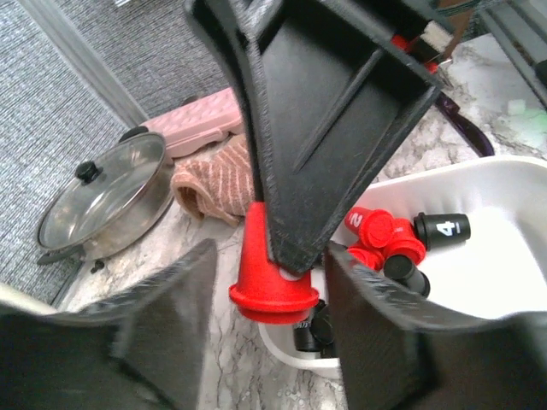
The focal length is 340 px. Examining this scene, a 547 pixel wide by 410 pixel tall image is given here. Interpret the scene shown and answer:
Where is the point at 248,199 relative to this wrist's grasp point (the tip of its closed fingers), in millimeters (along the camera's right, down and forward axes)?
(-26, -27, 283)

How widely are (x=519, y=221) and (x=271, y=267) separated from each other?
28.0 centimetres

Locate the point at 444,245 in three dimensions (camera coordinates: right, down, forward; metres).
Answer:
(0.155, 0.036, 0.303)

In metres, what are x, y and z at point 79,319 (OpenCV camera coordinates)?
(-0.037, 0.022, 0.064)

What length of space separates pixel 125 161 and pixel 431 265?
1.907 feet

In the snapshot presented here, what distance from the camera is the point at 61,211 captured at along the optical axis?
0.606m

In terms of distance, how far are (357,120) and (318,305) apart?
21.4cm

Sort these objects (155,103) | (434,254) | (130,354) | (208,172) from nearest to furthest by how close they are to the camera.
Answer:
(130,354), (434,254), (208,172), (155,103)

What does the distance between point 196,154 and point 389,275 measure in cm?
48.7

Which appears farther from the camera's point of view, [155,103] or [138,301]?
[155,103]

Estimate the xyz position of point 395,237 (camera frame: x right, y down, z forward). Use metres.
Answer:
(0.110, 0.028, 0.302)

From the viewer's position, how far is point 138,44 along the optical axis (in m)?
0.696

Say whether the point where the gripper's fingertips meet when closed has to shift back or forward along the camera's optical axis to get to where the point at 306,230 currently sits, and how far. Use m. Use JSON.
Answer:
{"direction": "back", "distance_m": 0.027}

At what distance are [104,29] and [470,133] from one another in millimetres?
703

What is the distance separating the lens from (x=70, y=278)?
2.037 ft

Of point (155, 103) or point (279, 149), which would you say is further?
point (155, 103)

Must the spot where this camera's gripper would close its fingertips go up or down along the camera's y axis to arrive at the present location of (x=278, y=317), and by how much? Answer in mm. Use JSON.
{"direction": "down", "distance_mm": 23}

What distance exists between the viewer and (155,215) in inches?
21.63

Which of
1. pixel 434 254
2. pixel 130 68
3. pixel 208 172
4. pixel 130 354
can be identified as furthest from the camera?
pixel 130 68

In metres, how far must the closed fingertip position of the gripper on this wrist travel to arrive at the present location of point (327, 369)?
0.138

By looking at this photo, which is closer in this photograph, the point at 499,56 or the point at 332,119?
the point at 332,119

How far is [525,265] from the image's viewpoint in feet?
0.899

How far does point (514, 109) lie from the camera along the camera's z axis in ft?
1.274

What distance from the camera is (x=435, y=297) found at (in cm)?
28.7

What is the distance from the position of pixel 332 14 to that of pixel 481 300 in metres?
0.261

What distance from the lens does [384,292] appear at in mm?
88

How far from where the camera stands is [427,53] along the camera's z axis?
11.5 cm
